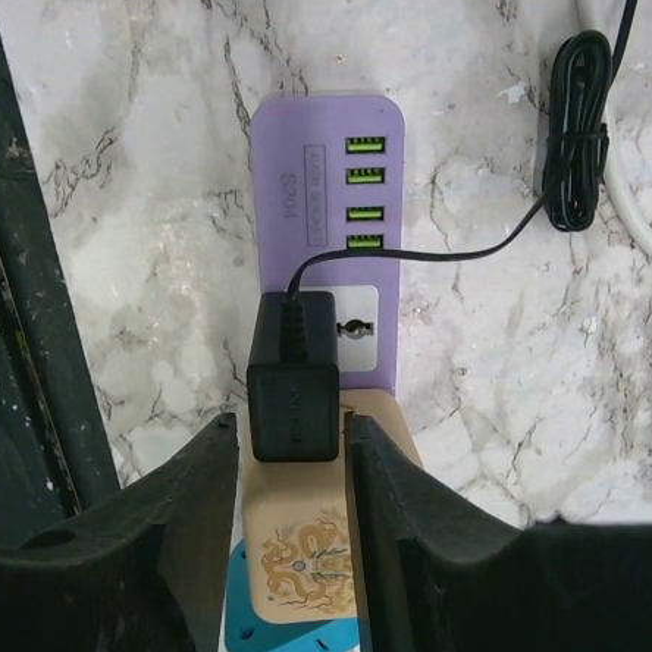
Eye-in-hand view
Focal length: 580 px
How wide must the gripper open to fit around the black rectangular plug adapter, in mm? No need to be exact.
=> 25 millimeters
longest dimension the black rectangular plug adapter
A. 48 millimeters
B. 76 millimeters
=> A
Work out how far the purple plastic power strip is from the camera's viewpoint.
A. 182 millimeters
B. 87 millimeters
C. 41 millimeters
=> A
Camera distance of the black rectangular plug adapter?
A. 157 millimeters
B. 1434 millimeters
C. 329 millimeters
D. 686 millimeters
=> A
